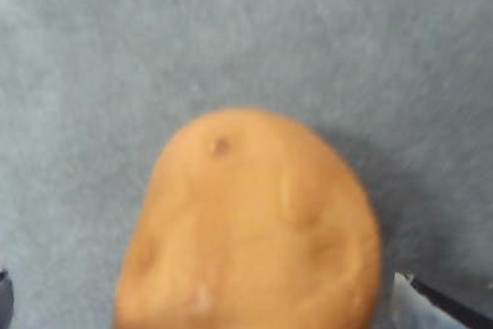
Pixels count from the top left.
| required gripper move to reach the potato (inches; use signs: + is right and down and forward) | [+0.3, -0.4, -0.6] |
